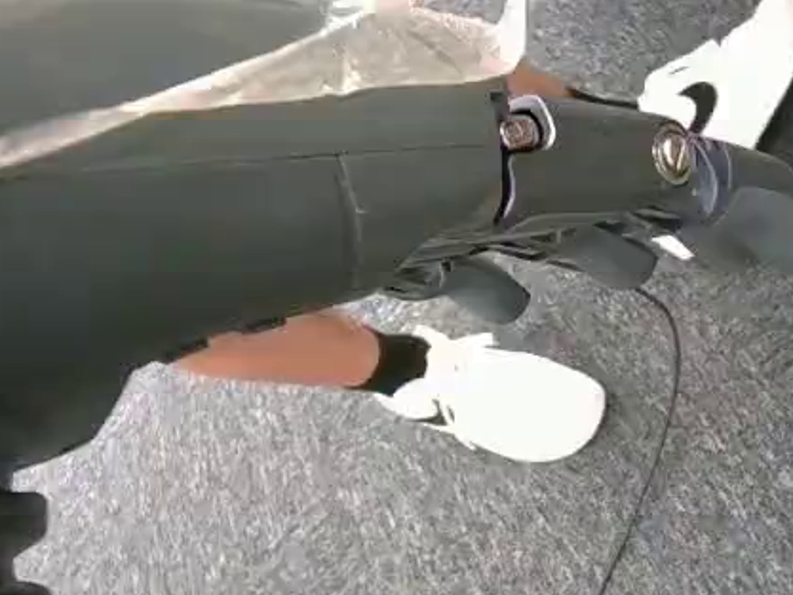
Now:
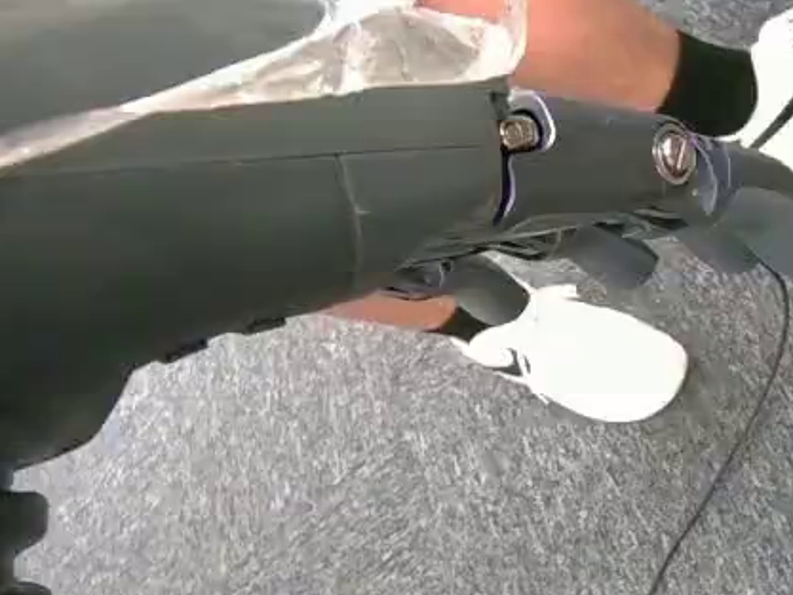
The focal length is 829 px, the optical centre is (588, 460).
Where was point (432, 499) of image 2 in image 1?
[369, 554]
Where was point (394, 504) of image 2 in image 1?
[331, 563]
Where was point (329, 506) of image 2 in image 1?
[266, 572]
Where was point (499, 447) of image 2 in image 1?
[431, 497]
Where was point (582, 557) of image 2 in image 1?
out of view
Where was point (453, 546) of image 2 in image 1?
out of view
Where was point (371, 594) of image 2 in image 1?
out of view
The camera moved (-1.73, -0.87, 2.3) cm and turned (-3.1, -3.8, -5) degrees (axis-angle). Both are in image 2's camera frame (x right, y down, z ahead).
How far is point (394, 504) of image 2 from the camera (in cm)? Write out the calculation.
Same point in image 1: (331, 563)
Lens distortion: small
Corrected for the turn = (331, 563) rotated by (3.1, 3.8, 5) degrees = (385, 496)
Parallax in x = 385 - 394 = -9 px, too small to triangulate
Depth by eye ~ 101.1 cm
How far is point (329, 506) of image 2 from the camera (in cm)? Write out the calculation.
Same point in image 1: (266, 572)
Lens distortion: small
Corrected for the turn = (266, 572) rotated by (3.1, 3.8, 5) degrees = (323, 499)
Parallax in y = 499 - 506 = -7 px, too small to triangulate
Depth by eye ~ 108.1 cm
